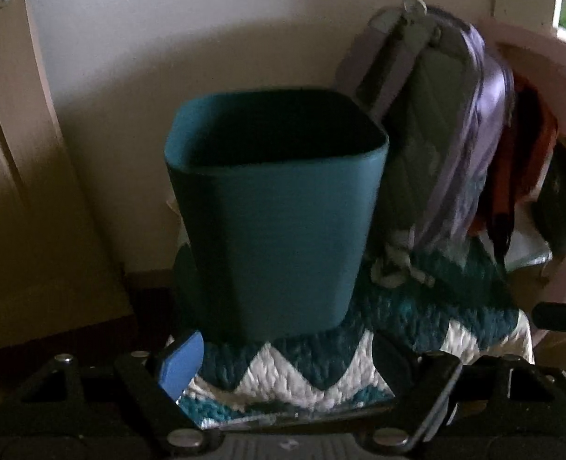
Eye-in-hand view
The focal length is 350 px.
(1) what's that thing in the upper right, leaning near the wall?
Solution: a grey and purple backpack
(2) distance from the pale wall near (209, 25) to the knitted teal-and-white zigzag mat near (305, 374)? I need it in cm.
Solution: 63.0
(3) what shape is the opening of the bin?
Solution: a rectangle with rounded corners
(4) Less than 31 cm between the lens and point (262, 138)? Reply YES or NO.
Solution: NO
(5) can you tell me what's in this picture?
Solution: a dark teal bin sits on a teal and white zigzag mat in front of a pale wall, with a backpack to its right and black gripper parts along the bottom.
